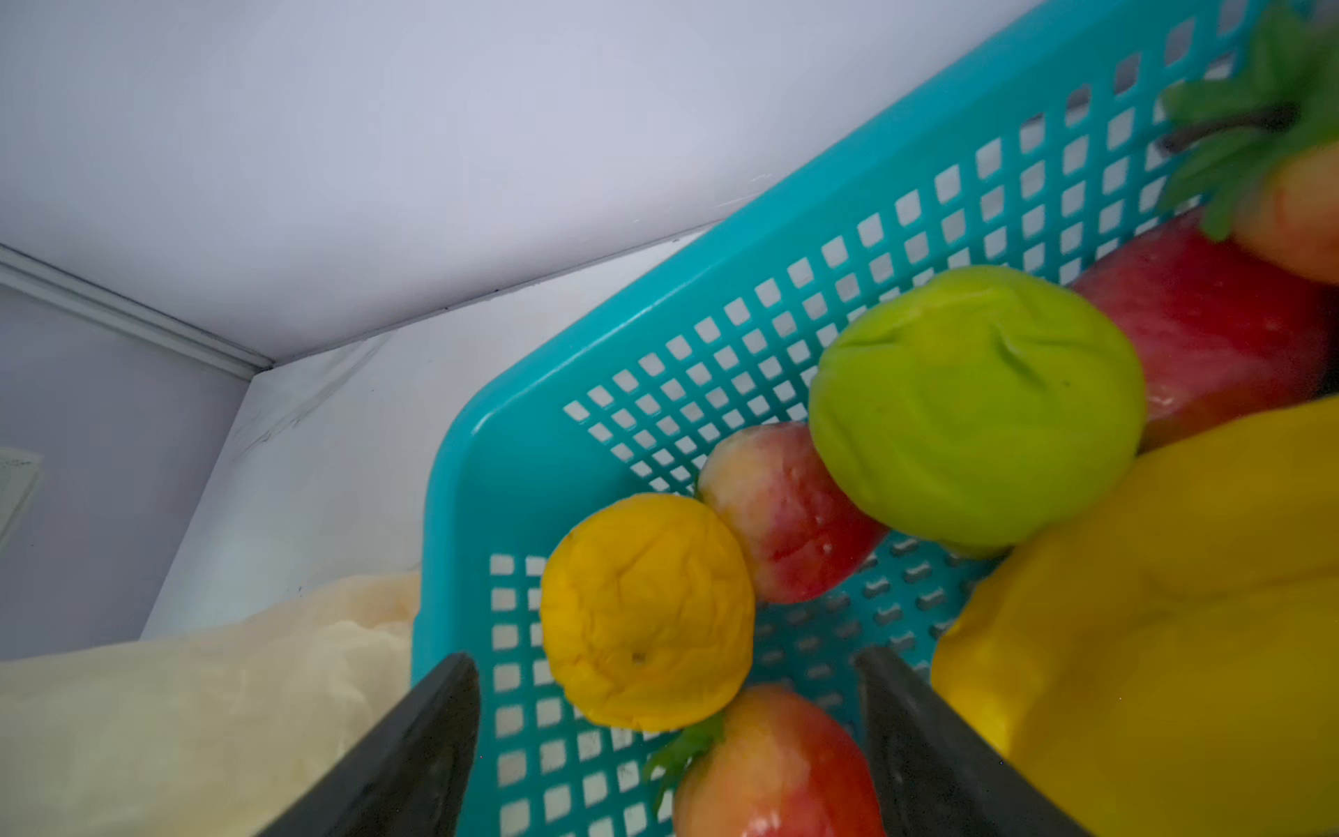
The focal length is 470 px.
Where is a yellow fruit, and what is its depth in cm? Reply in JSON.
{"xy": [648, 588], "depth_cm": 12.8}
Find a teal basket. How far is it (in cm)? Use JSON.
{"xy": [1011, 167], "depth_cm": 12.2}
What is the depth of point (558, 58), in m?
0.23
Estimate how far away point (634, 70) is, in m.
0.23
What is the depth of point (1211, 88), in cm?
10.9
